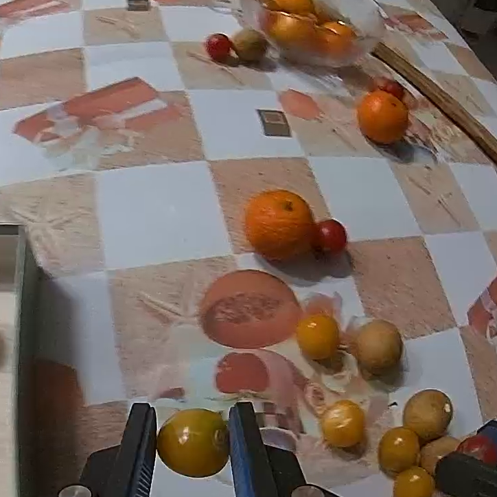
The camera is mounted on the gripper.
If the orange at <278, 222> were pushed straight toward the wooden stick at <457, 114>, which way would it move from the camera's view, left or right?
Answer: Right
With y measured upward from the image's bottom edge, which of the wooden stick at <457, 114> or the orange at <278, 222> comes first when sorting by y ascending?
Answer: The orange
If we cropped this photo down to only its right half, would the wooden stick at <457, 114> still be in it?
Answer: Yes
